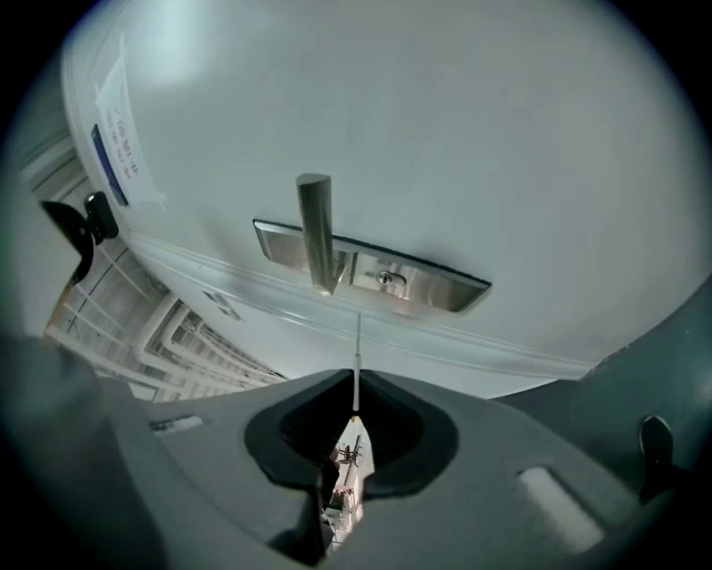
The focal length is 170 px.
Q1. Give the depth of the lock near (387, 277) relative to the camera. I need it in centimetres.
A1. Approx. 21.1 cm

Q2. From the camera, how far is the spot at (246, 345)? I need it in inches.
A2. Approx. 48.3 in

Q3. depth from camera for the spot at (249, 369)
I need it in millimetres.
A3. Approx. 1944 mm

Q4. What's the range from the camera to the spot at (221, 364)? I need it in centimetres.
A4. Approx. 152.8 cm

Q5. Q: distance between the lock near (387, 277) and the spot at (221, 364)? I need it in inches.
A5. Approx. 89.5 in

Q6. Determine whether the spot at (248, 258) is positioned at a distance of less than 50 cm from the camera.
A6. Yep

